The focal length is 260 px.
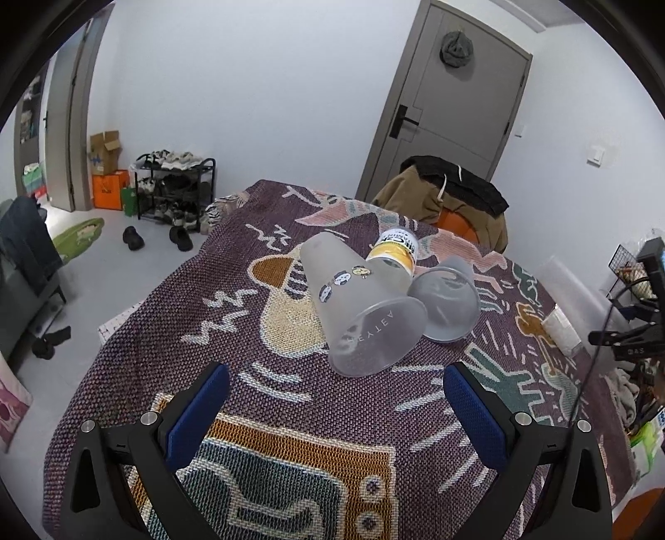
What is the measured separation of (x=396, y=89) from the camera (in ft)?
3.925

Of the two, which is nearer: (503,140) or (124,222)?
(503,140)

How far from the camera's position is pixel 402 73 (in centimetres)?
111.9

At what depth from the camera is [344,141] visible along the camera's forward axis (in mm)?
1438

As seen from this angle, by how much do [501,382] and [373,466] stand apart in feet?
0.659

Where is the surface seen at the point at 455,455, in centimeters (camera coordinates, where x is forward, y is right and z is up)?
(17.1, 10.6, -14.6)

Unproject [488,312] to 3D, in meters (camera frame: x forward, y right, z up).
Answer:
(0.365, 0.252, -0.039)

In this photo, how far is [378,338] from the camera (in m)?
0.195

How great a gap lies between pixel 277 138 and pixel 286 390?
1.663m

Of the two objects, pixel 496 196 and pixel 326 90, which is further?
pixel 326 90

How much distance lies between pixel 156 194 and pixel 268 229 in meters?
1.718

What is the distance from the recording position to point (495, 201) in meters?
0.901

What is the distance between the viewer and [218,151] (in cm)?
146.1

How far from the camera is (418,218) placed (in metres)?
1.027

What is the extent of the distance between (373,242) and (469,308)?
0.218m

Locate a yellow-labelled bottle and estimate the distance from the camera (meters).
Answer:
(395, 249), 0.294 meters

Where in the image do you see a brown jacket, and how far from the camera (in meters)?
[448, 200], 0.972 meters

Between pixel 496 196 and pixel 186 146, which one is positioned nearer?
pixel 496 196

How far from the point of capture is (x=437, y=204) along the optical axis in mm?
984

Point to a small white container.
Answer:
[561,332]
